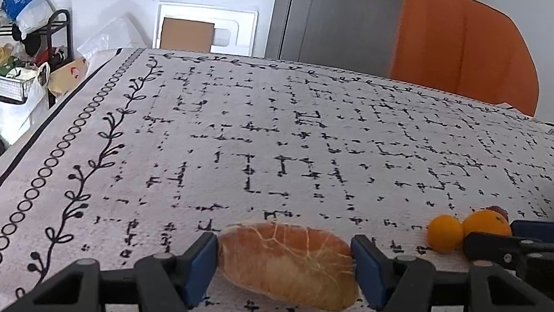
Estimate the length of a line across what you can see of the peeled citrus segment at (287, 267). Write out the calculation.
True size: about 3.2 cm
Edge pixels: (281, 301), (295, 225)
Size in the image = sqrt((295 - 281)^2 + (301 - 225)^2) = 77 px
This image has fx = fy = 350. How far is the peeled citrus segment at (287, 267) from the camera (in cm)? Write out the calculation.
Depth = focal length * true size / size in the image = 350 * 3.2 / 77 = 14.5 cm
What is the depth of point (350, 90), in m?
0.405
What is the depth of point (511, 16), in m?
1.137
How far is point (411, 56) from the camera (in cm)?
63.3
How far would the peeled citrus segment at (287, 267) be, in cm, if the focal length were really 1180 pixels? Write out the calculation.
Depth = focal length * true size / size in the image = 1180 * 3.2 / 77 = 49.0 cm
